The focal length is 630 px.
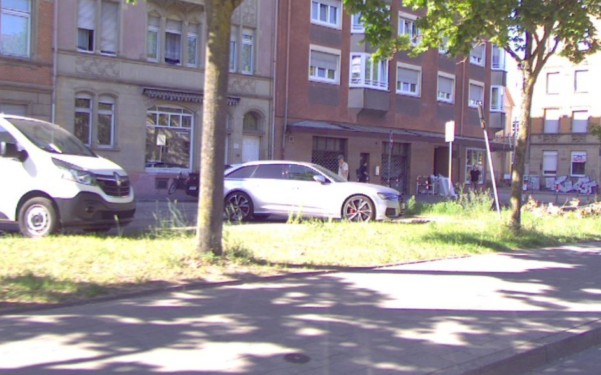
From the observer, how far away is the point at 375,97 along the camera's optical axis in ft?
107

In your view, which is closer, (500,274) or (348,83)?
(500,274)

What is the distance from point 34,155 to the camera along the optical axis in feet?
30.7

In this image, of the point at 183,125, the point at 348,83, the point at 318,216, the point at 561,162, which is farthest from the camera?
the point at 561,162

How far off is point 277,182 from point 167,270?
8200 mm

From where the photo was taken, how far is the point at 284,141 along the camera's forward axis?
96.7ft

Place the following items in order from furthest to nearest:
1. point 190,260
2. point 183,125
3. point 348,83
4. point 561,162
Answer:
1. point 561,162
2. point 348,83
3. point 183,125
4. point 190,260

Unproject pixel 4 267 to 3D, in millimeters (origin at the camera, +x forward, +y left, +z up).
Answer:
(6898, 3294, -856)

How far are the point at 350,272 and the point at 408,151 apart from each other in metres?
29.1

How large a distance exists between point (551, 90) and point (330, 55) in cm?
3207

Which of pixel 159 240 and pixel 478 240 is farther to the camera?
pixel 478 240

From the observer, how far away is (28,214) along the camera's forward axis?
9.44 meters

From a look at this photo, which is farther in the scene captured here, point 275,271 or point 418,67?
point 418,67

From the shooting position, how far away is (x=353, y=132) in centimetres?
3029

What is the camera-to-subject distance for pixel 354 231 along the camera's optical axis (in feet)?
38.2

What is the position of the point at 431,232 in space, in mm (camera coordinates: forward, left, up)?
(12039, -2449, -815)

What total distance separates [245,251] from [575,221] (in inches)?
428

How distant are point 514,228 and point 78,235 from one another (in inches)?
313

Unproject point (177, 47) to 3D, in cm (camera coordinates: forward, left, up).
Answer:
(2660, 526, 574)

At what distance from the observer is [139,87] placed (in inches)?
975

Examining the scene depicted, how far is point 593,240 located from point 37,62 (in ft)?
61.4

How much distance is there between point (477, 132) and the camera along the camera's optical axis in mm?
41025

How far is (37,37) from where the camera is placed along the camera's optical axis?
875 inches
